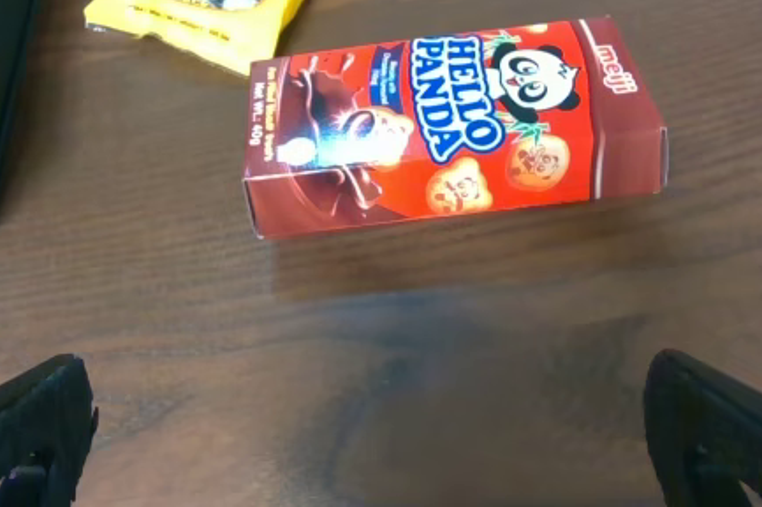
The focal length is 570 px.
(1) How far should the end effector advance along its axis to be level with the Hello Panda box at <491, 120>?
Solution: I'd say 0.112 m.
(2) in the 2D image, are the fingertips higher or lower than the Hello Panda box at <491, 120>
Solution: In the 2D image, the fingertips appear lower than the Hello Panda box at <491, 120>.
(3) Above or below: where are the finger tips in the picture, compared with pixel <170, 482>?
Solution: The finger tips appear above pixel <170, 482> in the picture.
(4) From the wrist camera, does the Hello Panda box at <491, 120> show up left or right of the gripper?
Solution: Right.
